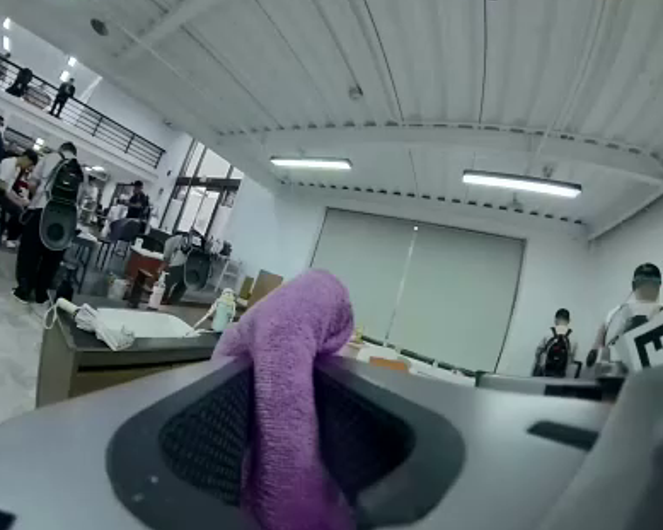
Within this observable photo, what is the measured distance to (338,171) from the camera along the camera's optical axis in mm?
4040

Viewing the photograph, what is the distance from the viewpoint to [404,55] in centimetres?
157.4

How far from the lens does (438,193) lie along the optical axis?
3.923m

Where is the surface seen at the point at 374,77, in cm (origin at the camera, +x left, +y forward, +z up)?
(-42.8, 187.5, 155.3)

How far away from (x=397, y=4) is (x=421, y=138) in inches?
53.50

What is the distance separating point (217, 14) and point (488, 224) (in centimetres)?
441.0

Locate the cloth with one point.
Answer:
(299,345)

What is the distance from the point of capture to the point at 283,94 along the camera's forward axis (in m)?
2.325

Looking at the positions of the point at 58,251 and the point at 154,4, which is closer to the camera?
the point at 154,4

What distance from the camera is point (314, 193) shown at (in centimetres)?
501.6

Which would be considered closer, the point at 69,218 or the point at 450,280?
the point at 69,218

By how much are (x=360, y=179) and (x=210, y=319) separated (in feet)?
11.615

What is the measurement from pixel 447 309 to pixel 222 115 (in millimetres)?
4464

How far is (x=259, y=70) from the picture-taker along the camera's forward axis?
1.982 m

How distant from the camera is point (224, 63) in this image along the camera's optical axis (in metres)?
1.908

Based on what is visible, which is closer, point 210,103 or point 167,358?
point 167,358

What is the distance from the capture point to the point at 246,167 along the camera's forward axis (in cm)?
421.5

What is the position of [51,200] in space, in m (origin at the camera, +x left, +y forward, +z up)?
(2.331, 1.337, 0.491)
